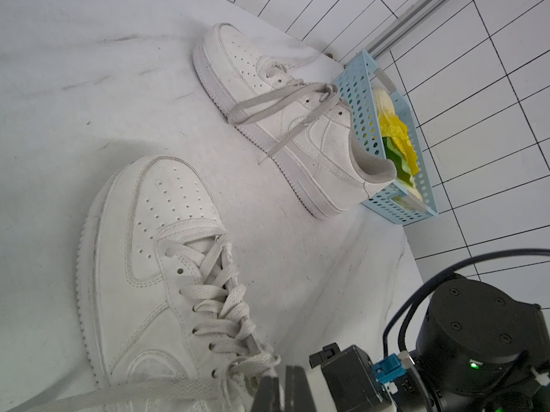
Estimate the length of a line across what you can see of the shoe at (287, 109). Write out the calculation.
True size: about 26.2 cm
Endpoints: (213, 27), (368, 198)
Size in pixels = sqrt((368 - 213)^2 + (198 - 27)^2) = 231 px
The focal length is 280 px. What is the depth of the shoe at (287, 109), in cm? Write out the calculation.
Distance = focal length * true size / size in pixels = 280 * 26.2 / 231 = 31.8 cm
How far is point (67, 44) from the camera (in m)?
0.237
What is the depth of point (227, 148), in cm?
33.0
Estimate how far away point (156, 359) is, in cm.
15.5
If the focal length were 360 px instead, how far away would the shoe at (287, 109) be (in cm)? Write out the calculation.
Distance = focal length * true size / size in pixels = 360 * 26.2 / 231 = 40.8 cm
